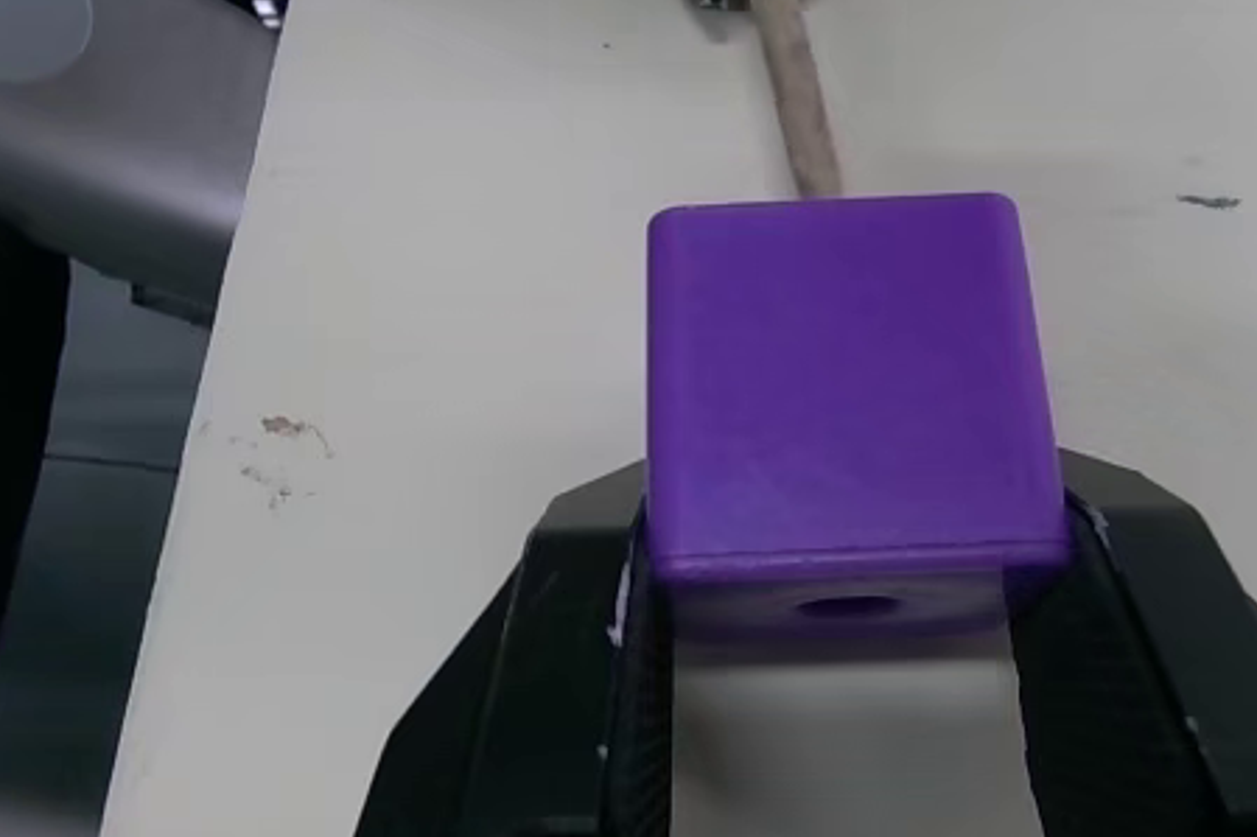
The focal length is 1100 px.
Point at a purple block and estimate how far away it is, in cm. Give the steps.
Position in the image: (846, 387)
Endpoints: (648, 433), (1050, 411)
Span in the image = sqrt((1050 - 648)^2 + (433 - 411)^2) = 403 px
Real span: about 2.8 cm
Depth = focal length * real span / span in the image = 1100 * 2.8 / 403 = 7.6 cm
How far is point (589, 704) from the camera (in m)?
0.063
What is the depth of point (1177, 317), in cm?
10.8
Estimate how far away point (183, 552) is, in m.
0.101
